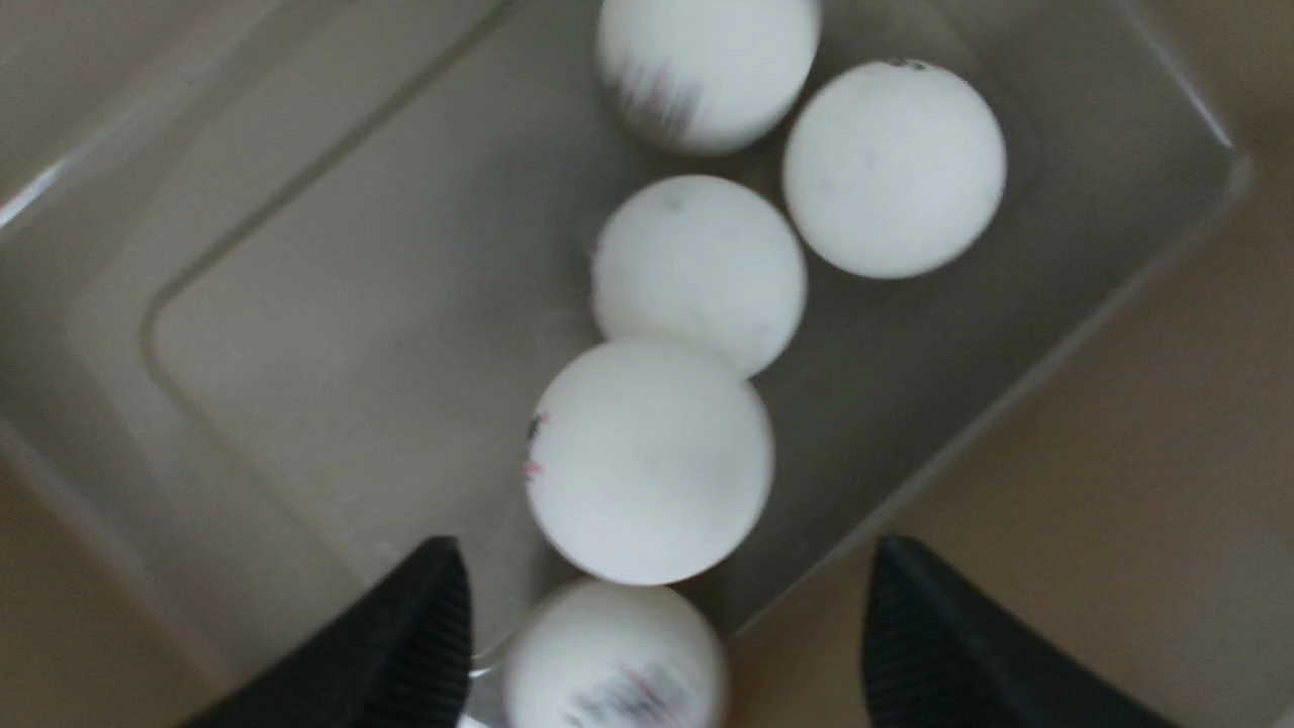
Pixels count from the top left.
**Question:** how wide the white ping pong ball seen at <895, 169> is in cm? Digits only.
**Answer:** 4.1

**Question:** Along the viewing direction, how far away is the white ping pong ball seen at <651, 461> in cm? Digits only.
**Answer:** 15.8

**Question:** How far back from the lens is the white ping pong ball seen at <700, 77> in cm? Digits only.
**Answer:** 16.4

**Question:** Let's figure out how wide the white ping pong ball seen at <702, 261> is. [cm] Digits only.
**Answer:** 4.0

